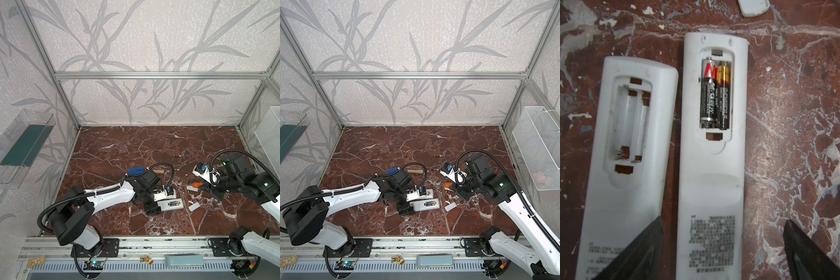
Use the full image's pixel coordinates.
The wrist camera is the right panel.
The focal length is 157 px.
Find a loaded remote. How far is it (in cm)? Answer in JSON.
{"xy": [713, 194], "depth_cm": 11.3}
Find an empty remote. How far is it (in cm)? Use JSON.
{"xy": [626, 198], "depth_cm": 10.5}
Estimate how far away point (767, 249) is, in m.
0.137
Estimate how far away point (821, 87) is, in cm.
14.4
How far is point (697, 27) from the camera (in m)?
0.133
